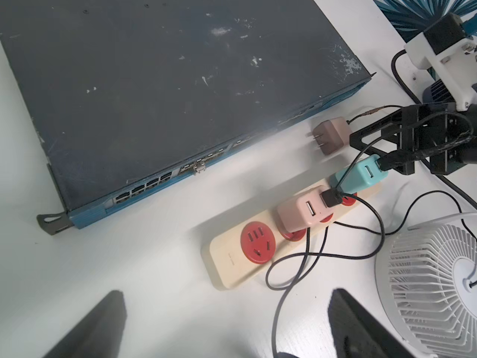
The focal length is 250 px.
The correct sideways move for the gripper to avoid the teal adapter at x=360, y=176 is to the left.
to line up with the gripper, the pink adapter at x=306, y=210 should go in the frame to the left.
